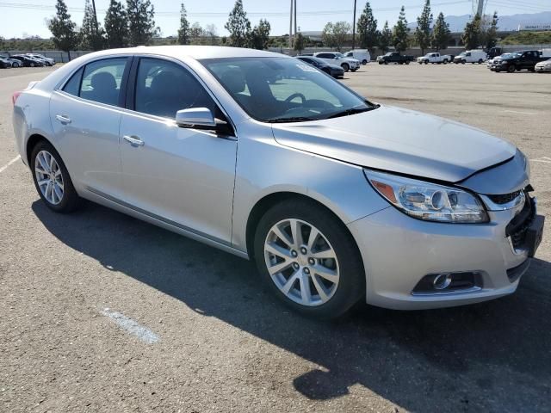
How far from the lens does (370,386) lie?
2.46 m

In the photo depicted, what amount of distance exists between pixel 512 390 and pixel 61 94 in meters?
4.41

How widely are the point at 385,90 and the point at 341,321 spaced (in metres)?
17.9

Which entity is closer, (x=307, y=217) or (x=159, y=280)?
(x=307, y=217)

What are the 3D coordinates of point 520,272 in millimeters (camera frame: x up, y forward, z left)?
(-388, 2775, -1441)

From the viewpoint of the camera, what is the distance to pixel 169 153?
345cm

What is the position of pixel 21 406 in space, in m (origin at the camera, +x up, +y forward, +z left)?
(-0.99, 2.34, 1.26)

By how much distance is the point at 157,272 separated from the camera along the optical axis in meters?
3.70

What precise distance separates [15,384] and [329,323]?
5.92ft

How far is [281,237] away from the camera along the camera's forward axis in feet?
9.80

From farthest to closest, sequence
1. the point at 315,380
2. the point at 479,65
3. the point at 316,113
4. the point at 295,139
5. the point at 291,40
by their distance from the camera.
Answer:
the point at 291,40, the point at 479,65, the point at 316,113, the point at 295,139, the point at 315,380

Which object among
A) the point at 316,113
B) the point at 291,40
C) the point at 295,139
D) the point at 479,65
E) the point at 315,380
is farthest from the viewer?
the point at 291,40

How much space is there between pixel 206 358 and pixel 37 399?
87cm

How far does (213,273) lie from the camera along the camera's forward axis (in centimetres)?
370

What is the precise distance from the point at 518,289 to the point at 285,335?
5.73 ft

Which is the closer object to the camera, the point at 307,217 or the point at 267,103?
the point at 307,217

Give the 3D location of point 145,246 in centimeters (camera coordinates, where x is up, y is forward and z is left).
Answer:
(-35, 418, 115)

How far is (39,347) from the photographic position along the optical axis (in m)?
2.79

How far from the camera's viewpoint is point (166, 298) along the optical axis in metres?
3.34

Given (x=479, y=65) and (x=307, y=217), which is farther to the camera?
(x=479, y=65)

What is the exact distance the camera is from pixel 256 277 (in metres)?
3.63

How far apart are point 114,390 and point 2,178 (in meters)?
4.99

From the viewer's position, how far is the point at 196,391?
244 cm
